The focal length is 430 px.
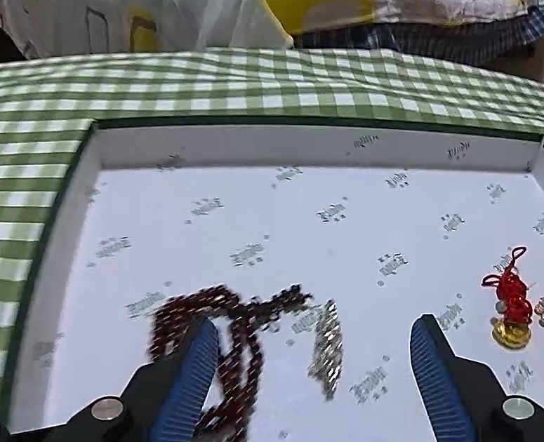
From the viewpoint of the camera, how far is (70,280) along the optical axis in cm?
20.2

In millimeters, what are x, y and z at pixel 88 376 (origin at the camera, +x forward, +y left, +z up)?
(167, 81, -67)

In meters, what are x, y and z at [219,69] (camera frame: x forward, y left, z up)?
(0.402, 0.053, 0.146)

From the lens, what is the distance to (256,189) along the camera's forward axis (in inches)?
10.30

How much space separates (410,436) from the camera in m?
0.157

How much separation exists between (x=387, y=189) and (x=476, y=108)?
0.170 m

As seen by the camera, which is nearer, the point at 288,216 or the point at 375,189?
the point at 288,216

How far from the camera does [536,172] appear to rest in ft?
0.964

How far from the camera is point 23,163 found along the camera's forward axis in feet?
0.889

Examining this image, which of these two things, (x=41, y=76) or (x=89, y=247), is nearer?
(x=89, y=247)

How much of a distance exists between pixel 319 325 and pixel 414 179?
13.6 centimetres

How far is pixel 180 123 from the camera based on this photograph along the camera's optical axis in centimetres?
25.6

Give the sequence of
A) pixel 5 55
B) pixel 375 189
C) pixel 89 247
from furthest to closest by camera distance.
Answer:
pixel 5 55 → pixel 375 189 → pixel 89 247

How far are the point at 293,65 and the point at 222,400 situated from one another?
0.358 meters

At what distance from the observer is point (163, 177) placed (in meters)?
0.264

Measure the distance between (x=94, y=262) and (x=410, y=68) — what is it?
41.2 cm

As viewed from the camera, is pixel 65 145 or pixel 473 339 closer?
pixel 473 339

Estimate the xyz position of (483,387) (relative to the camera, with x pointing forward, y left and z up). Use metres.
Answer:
(0.079, -0.044, -0.036)

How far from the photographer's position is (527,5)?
3.493 feet

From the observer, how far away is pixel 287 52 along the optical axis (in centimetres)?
44.8

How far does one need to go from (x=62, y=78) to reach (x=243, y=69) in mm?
177

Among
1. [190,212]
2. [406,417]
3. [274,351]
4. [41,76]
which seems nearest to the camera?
[406,417]

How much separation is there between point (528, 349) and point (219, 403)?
15.5 cm
